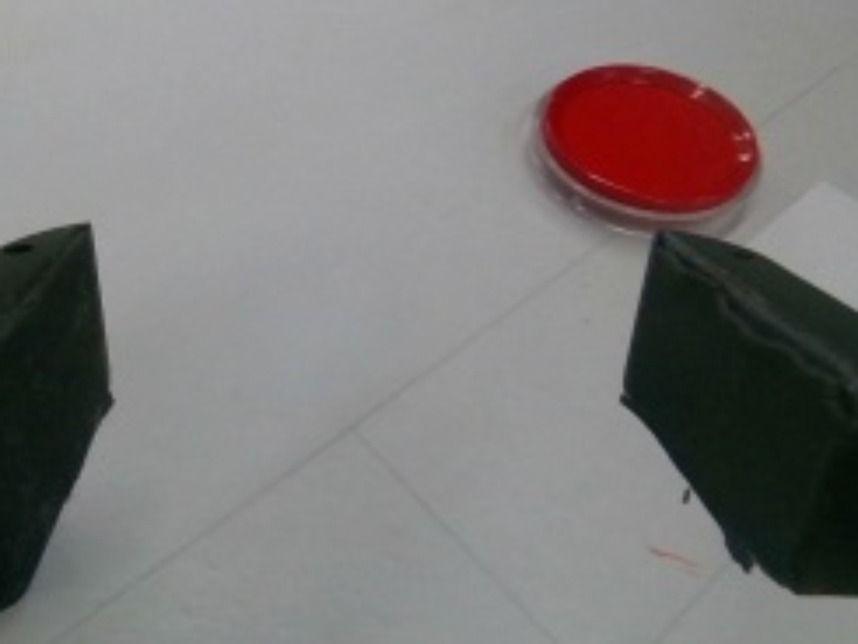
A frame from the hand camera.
[request] Would the dish at x=649, y=141 be too wide for fingers opened to 4.3 cm?
[reply] Yes
[request] In which direction, left or right, would the dish at x=649, y=141 need to slide to be horizontally centred in this wrist-camera image?
[reply] Left
